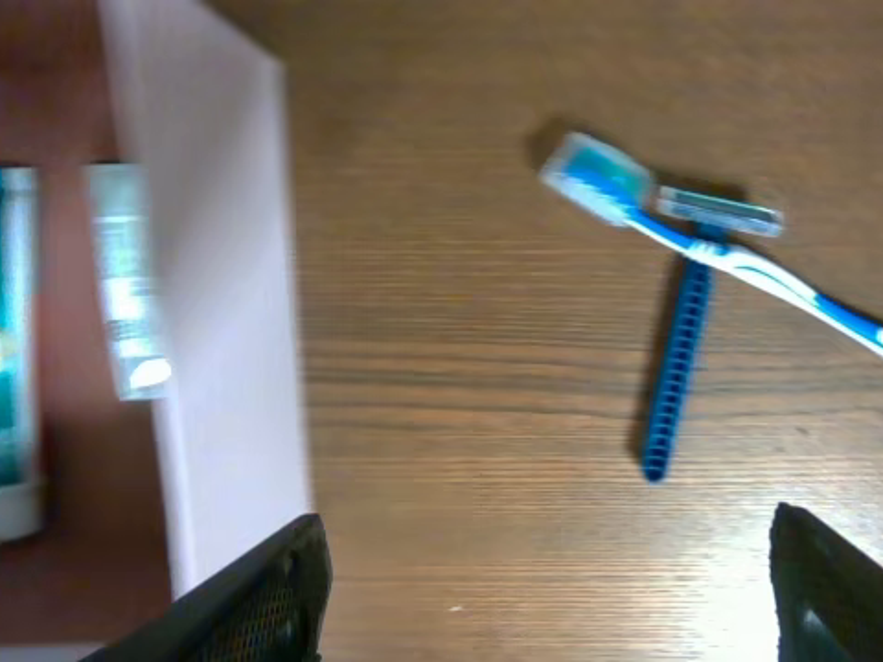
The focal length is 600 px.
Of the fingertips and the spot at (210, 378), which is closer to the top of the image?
the spot at (210, 378)

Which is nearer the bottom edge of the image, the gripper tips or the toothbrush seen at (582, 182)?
the gripper tips

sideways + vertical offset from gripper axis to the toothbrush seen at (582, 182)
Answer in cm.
2.0 centimeters to the right, then 2.8 centimeters up

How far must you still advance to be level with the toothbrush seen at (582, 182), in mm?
155 millimeters

